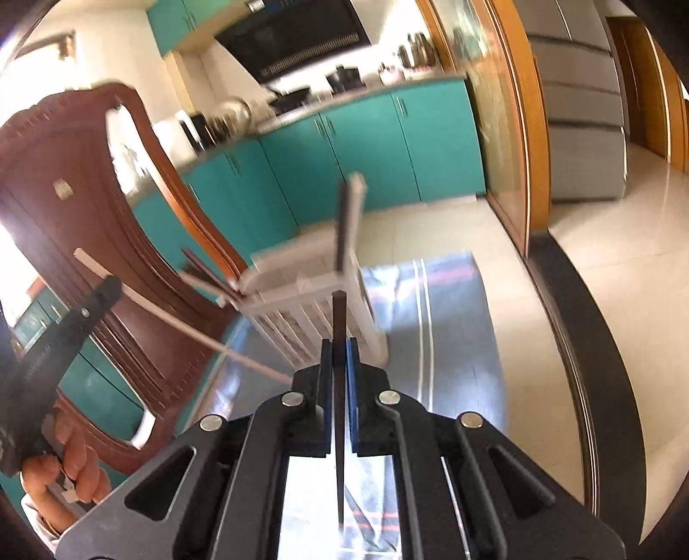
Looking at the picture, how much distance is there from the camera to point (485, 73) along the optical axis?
72.7 cm

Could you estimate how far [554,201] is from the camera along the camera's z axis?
1.10m

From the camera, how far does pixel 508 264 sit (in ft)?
3.11

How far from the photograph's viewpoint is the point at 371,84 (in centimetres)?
138.8

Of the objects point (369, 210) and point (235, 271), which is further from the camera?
point (369, 210)

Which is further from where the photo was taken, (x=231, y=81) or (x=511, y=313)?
(x=231, y=81)

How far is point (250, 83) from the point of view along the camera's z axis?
149.9 centimetres

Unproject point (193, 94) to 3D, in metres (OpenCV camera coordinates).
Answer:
(-1.044, -1.325, 1.356)

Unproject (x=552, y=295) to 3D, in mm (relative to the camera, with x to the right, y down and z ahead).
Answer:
(757, 53, 732)

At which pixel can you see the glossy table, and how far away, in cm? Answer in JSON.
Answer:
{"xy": [452, 344], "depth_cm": 32.0}

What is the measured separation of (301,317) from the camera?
0.29m

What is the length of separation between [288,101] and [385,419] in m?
1.72

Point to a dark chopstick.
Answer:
[339,309]

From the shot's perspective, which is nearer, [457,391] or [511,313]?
[457,391]

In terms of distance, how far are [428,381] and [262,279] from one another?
0.807ft

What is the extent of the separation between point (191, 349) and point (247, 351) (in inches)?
4.55

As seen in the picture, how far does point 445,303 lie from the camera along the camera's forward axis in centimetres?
37.3

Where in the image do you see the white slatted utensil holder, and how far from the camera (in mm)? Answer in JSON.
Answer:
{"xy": [310, 301], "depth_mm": 276}

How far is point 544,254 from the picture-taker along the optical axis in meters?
0.89

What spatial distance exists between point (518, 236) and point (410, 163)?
703 mm
